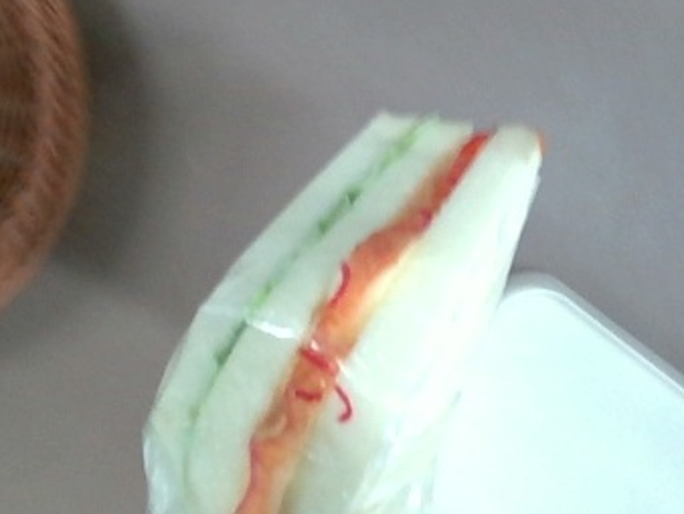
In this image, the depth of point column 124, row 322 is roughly twenty inches.
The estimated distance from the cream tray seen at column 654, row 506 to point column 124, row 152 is seventeen inches.
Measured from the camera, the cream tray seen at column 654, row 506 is twenty-one inches away.
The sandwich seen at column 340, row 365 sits six inches from the camera.
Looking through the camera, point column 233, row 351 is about six inches away.
